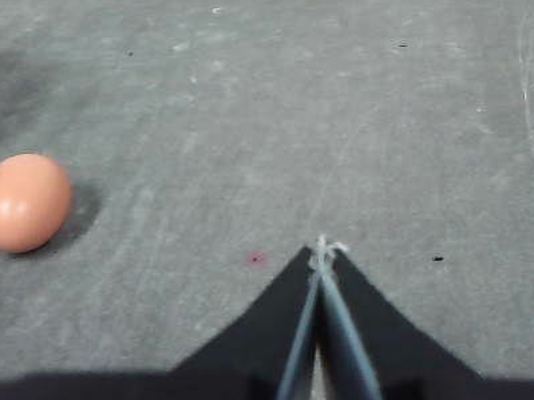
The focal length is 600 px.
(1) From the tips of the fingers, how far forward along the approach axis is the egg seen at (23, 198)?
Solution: Roughly 14.3 cm ahead of the tips.
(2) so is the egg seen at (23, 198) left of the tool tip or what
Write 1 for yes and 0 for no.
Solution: 1
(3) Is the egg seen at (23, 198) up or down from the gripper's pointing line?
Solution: It's down in the gripper's frame.
